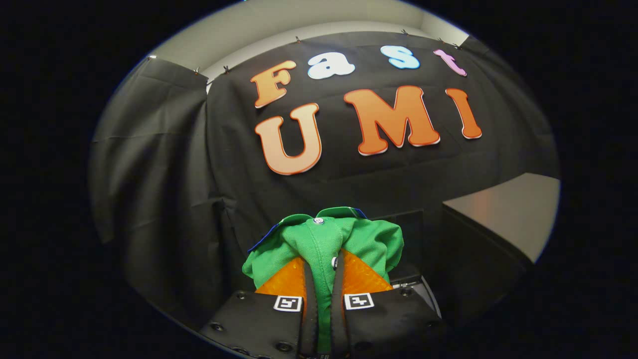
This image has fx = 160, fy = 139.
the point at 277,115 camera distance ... 70.3 cm.
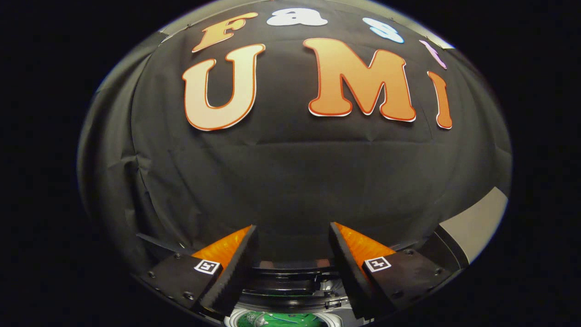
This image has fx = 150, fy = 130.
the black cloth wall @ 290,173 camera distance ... 41.6 cm.
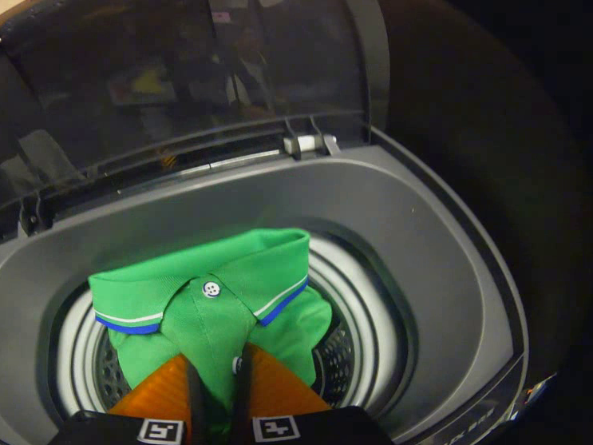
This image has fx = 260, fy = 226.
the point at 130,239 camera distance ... 17.5 cm.
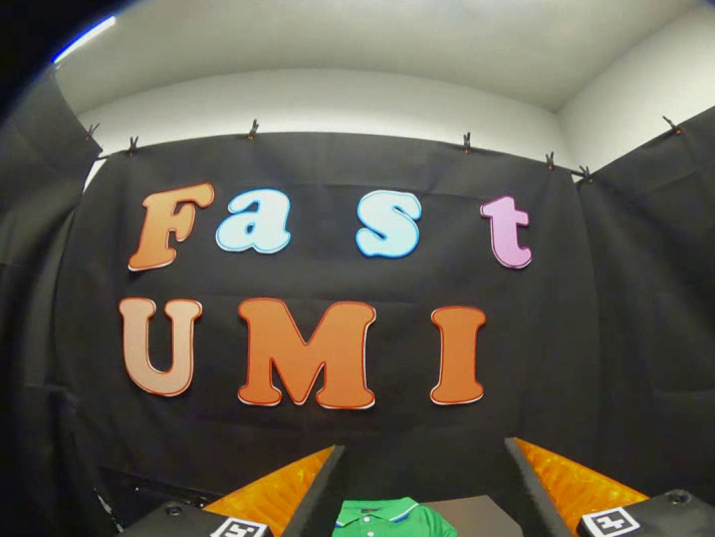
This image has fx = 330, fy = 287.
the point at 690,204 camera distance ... 61.1 cm.
